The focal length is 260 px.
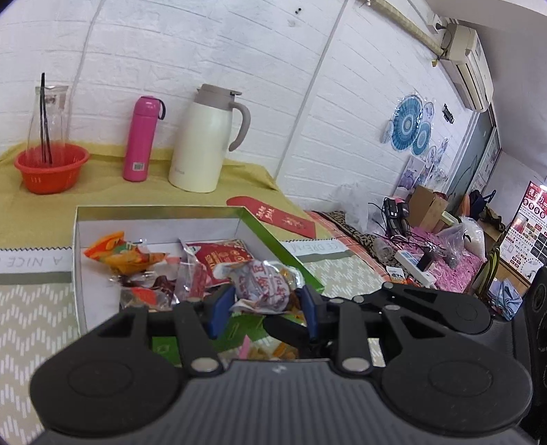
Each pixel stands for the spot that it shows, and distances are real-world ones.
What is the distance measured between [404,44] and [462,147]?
4.478 feet

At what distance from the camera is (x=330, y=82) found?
77.0 centimetres

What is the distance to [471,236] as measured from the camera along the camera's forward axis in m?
1.467

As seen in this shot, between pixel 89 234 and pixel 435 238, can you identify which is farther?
pixel 435 238

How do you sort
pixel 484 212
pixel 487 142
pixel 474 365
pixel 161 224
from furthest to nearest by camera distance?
pixel 487 142, pixel 484 212, pixel 161 224, pixel 474 365

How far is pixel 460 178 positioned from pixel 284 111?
2208mm

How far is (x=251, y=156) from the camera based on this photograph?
0.783 metres

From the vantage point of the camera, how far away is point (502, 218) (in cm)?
225.3

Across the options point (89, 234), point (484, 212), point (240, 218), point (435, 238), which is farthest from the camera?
point (484, 212)

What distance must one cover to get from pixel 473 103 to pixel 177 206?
1989mm

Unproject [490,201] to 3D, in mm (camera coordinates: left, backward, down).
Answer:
(-2584, -2258, -273)

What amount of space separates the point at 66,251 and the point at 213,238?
249mm

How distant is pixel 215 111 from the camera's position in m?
0.535

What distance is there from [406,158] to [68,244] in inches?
59.02

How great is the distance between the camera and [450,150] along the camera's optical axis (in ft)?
5.268

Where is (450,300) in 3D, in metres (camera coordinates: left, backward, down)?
(-0.123, -0.142, 0.054)

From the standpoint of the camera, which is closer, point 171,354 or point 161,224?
point 171,354

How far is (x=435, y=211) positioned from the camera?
4.560ft

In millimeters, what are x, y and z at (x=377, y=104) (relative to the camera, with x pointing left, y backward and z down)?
(-437, -946, -501)

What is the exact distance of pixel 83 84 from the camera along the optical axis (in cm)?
40.7

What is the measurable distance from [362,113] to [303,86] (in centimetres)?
32.7

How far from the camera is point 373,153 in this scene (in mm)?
1098

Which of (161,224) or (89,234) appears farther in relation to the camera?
(161,224)
